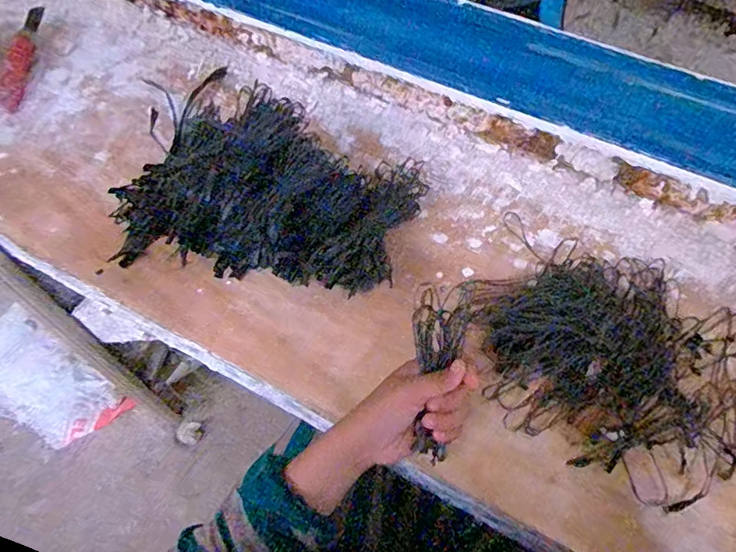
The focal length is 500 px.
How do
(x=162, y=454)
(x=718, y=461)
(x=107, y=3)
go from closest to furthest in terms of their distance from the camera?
(x=718, y=461)
(x=107, y=3)
(x=162, y=454)

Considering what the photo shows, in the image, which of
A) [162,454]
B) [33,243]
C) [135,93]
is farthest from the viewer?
[162,454]

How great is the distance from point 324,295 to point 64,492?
1.037 meters

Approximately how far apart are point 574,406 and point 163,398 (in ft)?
3.438

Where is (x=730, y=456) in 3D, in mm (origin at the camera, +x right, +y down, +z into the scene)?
(317, 157, 424)

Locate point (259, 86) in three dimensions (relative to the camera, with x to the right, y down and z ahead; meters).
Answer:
(-0.108, -0.190, 0.499)

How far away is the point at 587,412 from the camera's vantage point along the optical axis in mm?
440

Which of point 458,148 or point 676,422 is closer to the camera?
point 676,422

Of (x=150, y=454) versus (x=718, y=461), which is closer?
(x=718, y=461)

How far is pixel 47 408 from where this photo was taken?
49.31 inches

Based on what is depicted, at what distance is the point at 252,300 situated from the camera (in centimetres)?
50.5

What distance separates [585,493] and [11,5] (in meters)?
1.025

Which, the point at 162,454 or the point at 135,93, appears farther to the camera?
the point at 162,454

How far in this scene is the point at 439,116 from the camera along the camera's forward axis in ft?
2.091

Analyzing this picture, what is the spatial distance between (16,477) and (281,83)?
1.152 metres

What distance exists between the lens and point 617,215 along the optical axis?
56.6 centimetres

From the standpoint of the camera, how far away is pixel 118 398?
1259mm

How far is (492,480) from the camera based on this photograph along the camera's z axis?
1.392 ft

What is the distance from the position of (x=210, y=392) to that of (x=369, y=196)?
2.938 feet

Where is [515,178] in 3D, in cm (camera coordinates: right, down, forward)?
(18.0, -11.8, 59.7)

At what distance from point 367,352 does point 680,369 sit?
297 mm

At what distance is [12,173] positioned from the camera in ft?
1.890

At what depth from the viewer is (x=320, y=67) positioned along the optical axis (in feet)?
2.204
